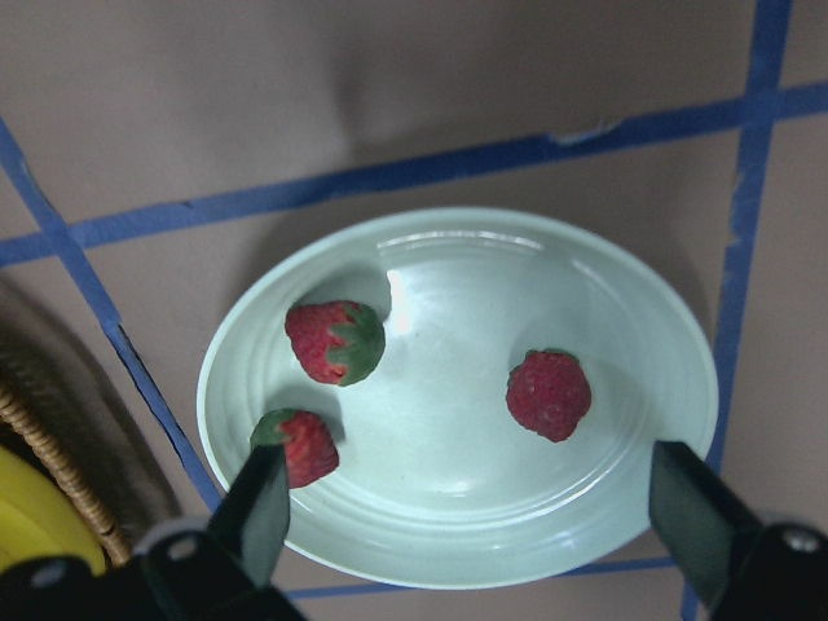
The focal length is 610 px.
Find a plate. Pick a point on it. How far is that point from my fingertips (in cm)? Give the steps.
Where the fingertips would meet: at (467, 456), depth ~ 15.9 cm
Plate: at (452, 466), depth ~ 27.0 cm
Forward = object depth - fingertip depth = 27.0 - 15.9 = 11.1 cm
Right of the fingertips ~ 0.1 cm
Down from the fingertips ~ 3.2 cm
Total distance = sqrt(forward**2 + right**2 + down**2) = sqrt(11.1**2 + 0.1**2 + 3.2**2) = 11.6 cm
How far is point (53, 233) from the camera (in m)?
0.21
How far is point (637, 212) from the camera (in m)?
0.20
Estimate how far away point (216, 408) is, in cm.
23.4
